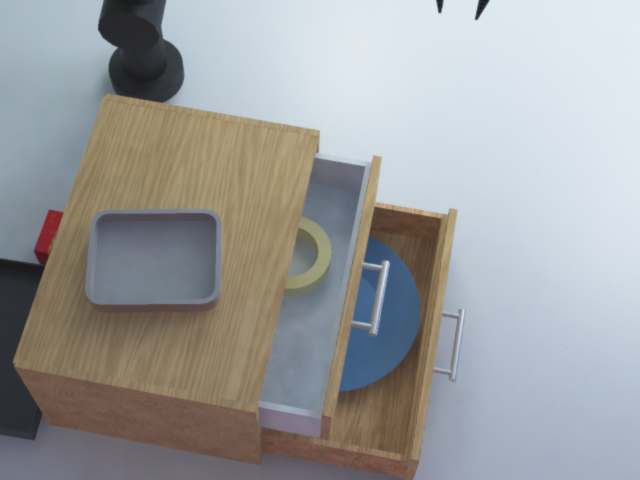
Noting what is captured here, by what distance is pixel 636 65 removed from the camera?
5.984 feet

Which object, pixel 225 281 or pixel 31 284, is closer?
pixel 225 281

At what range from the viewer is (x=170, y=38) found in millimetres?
1828

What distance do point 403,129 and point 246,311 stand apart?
0.520 m

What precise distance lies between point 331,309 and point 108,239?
30.7cm

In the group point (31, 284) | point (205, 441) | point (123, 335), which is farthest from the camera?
point (31, 284)

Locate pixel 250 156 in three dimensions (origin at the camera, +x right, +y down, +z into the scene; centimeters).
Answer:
(-9.2, -11.0, 147.0)

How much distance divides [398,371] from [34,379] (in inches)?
19.65

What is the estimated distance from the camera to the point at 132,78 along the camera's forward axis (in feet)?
5.729

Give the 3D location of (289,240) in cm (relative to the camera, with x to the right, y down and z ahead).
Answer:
(-3.9, 0.1, 141.3)

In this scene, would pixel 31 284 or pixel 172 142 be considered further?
pixel 31 284

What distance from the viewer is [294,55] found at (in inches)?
71.57

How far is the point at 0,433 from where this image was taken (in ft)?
4.939

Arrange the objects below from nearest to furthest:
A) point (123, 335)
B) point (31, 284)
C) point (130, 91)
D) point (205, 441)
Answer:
1. point (123, 335)
2. point (205, 441)
3. point (31, 284)
4. point (130, 91)

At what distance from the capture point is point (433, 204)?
1.694 m

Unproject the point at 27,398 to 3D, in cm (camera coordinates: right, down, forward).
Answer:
(-40.4, 21.9, 153.3)

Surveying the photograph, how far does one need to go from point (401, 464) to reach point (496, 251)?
38.7 centimetres

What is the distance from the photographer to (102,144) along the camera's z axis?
1.474 metres

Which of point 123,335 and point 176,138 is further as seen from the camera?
point 176,138

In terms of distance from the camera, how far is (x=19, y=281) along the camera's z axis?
63.58 inches

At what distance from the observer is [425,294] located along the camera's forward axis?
5.278ft

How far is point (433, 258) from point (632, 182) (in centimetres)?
35.3

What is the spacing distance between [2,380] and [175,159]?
15.75 inches
